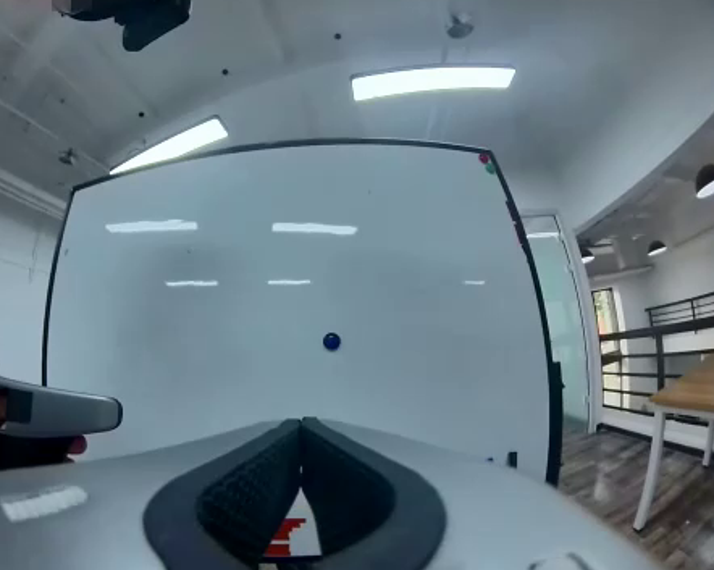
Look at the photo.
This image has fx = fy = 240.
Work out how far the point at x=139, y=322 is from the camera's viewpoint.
13.4 inches

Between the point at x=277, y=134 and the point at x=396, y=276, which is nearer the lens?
the point at x=396, y=276

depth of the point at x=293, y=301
16.3 inches

